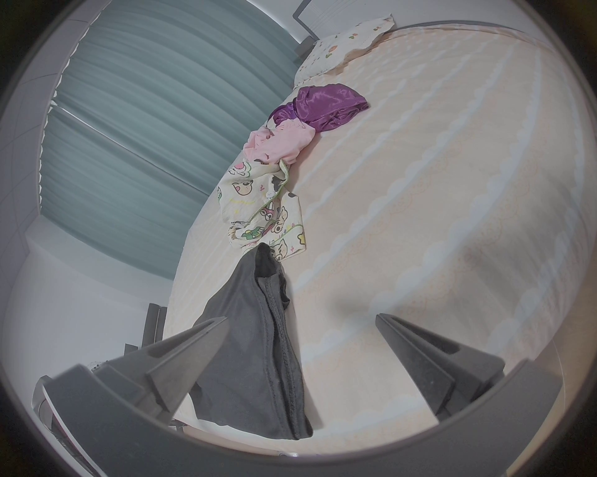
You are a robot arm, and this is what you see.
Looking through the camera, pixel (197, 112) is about 40.4 in away.
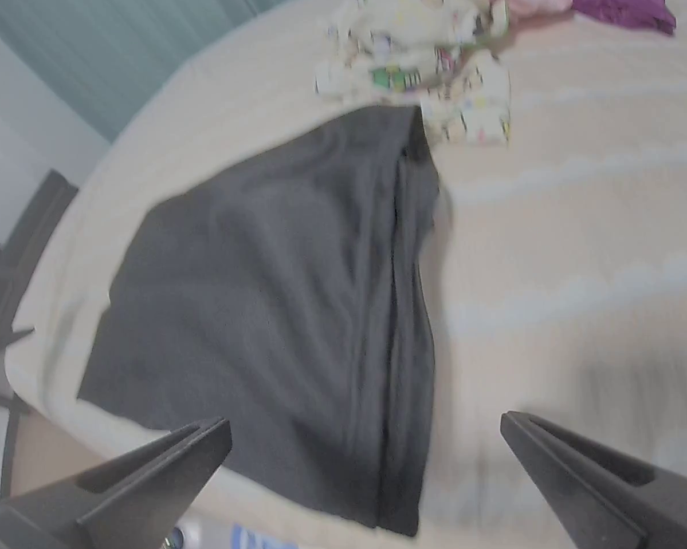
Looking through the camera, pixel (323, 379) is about 5.3 in away.
